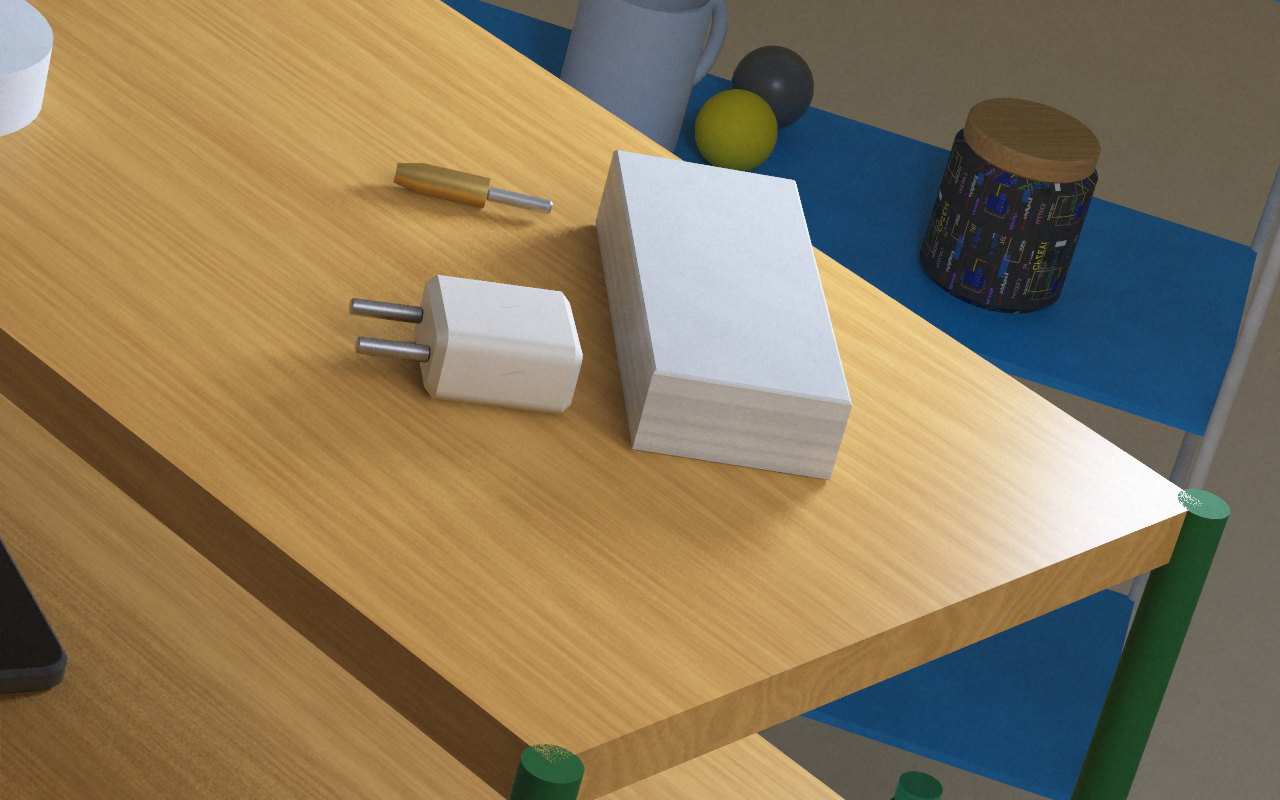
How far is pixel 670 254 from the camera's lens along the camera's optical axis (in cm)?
106.7

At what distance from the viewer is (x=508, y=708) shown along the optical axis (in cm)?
91.3

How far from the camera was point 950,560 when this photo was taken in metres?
1.014

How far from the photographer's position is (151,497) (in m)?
0.976

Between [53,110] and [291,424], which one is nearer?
[291,424]

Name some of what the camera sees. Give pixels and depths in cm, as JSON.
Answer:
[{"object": "box", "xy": [720, 317], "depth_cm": 104.3}]

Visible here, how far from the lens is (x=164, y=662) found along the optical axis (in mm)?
1162

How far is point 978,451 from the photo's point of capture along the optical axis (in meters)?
1.065

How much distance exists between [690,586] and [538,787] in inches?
3.81

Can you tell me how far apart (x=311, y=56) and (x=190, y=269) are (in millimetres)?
140

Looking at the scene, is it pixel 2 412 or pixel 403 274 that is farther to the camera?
pixel 2 412

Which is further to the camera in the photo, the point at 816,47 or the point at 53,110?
the point at 816,47

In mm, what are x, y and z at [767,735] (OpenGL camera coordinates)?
(93, -244, -2984)

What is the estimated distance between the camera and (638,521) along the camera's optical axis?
0.995 meters

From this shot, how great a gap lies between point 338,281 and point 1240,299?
1528 mm

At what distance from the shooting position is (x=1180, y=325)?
2.473 meters

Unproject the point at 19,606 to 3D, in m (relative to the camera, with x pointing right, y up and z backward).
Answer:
(-0.175, -0.058, -1.154)

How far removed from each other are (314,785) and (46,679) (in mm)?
80
